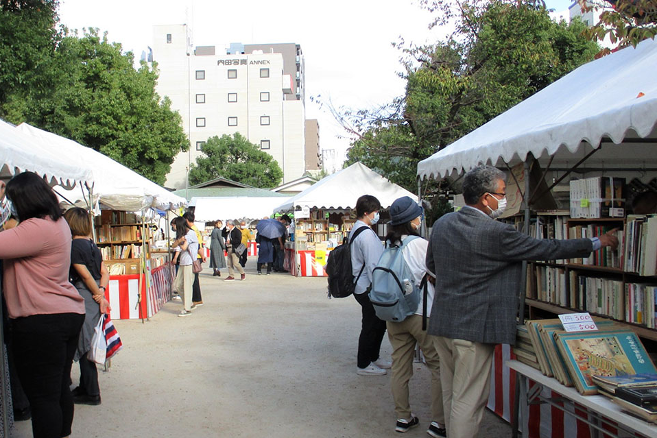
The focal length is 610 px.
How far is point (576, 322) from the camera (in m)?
3.293
